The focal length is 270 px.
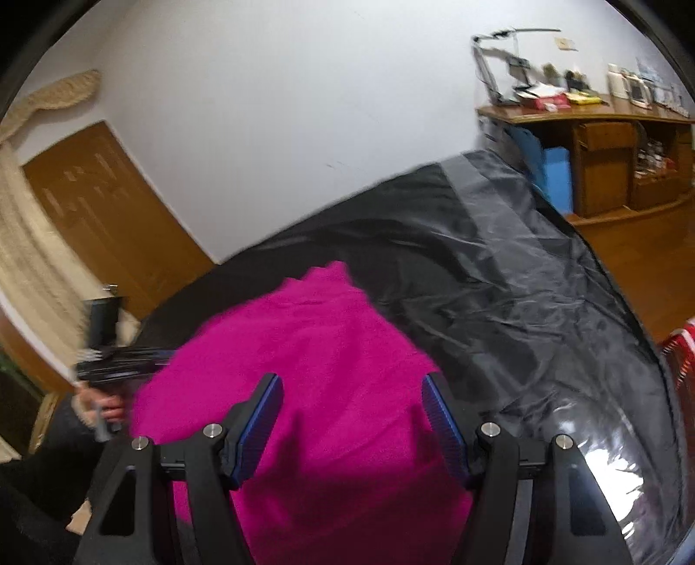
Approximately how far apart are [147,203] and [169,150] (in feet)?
1.36

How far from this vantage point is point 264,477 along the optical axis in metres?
0.12

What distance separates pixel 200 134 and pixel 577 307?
188.3 cm

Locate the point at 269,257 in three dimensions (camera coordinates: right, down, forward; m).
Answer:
(-0.146, -0.083, 0.461)

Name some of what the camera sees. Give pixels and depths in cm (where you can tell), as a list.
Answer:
- black cover [521,283]: 18.2 cm
- wooden desk [608,144]
- garment [304,348]: 19.1 cm

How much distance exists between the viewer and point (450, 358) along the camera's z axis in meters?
0.17

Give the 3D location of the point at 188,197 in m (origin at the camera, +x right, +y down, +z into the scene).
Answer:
(-1.158, -0.760, 1.549)

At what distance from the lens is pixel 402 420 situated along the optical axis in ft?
0.45

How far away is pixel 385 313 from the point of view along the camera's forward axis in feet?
0.76

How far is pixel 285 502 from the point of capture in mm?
114

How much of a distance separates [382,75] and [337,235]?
1270mm

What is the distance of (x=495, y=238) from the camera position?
0.747 ft

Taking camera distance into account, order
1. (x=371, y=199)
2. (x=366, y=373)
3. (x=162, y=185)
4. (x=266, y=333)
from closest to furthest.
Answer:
(x=366, y=373) < (x=266, y=333) < (x=371, y=199) < (x=162, y=185)

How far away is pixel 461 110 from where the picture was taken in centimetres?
109.7

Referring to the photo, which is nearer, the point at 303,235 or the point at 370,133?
the point at 303,235

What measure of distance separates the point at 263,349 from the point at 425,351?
0.396 ft

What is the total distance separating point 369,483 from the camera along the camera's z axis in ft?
0.38

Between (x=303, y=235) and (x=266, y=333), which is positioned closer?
(x=266, y=333)
